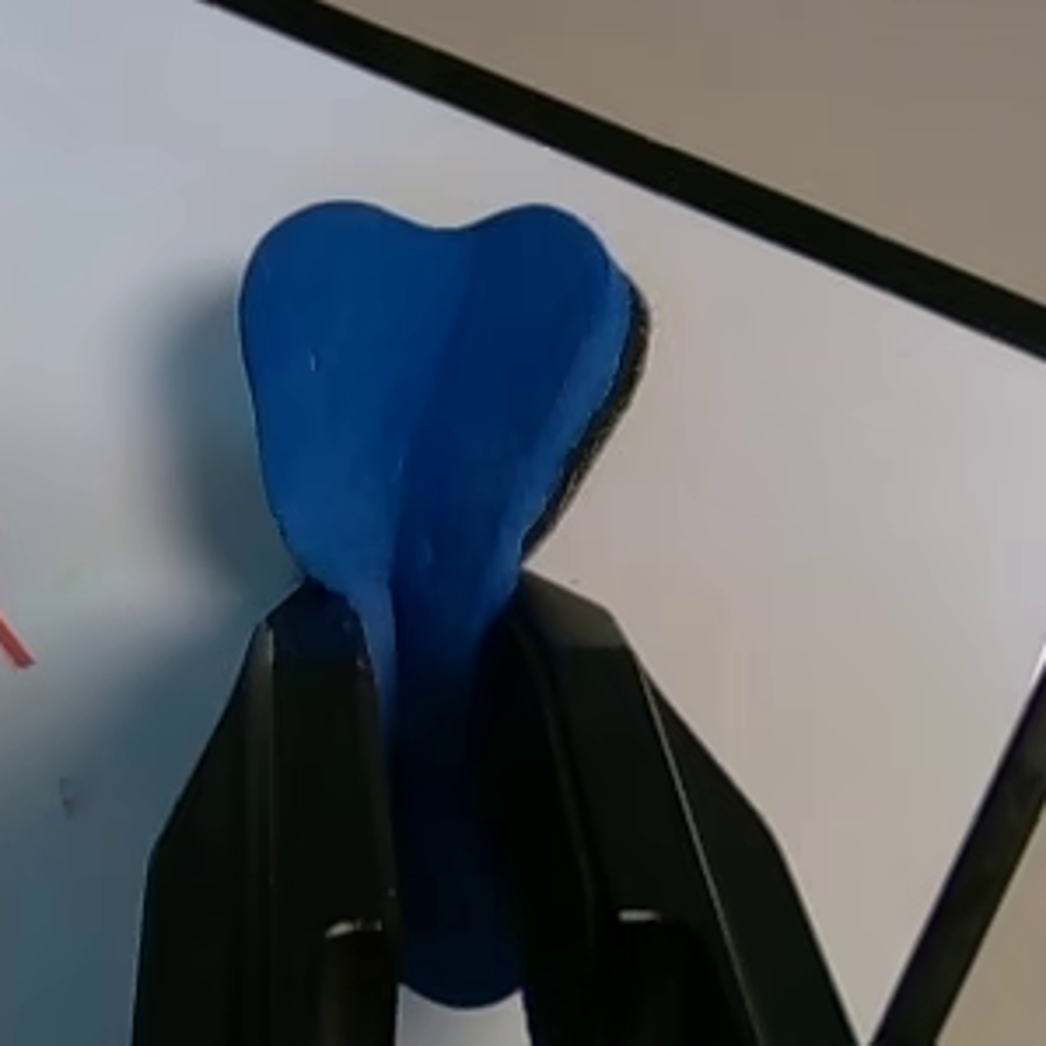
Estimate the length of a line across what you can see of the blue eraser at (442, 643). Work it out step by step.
True span ≈ 7.9 cm
Opposite edges: (442, 229), (442, 1002)
Apparent span = 1002 − 229 = 773 px
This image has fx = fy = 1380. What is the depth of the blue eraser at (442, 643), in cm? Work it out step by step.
Distance from the camera = focal length × true span / apparent span = 1380 × 7.9 / 773 = 14.1 cm
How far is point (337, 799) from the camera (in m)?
0.096
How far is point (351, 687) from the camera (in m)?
0.109
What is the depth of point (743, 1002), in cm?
8.3
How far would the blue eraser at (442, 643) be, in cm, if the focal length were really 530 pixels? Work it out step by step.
Distance from the camera = focal length × true span / apparent span = 530 × 7.9 / 773 = 5.4 cm
